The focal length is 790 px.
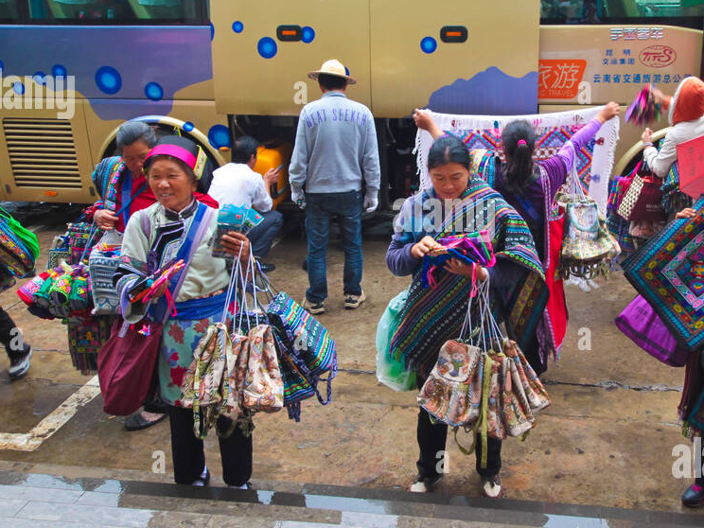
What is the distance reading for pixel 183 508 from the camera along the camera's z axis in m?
3.30

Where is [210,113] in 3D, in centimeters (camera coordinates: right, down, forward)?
(-132, -143, 768)

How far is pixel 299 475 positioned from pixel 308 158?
8.92 ft

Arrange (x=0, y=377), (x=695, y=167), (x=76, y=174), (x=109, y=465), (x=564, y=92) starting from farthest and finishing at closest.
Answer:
(x=76, y=174) > (x=564, y=92) > (x=0, y=377) > (x=109, y=465) > (x=695, y=167)

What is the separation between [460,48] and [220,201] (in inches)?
140

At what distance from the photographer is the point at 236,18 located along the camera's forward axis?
7298mm

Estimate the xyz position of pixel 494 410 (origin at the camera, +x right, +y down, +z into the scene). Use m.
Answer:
(0.59, 0.61, 3.25)

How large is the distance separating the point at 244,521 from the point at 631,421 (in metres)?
2.41

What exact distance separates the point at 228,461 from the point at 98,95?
17.7 ft

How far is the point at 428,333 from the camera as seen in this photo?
344 cm

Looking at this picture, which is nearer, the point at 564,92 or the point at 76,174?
the point at 564,92

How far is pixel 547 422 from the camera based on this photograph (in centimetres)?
448

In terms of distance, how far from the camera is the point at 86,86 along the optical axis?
7995mm

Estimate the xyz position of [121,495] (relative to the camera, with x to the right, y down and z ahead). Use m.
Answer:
(-0.96, 0.97, 3.47)

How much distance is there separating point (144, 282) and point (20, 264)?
213 cm

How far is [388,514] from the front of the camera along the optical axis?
3.25m

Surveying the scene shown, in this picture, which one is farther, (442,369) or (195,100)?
(195,100)

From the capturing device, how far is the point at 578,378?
16.4 feet

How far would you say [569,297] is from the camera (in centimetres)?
648

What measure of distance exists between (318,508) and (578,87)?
15.7 feet

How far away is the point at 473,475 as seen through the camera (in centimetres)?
391

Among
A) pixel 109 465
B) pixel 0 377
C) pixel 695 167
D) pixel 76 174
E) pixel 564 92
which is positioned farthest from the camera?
pixel 76 174
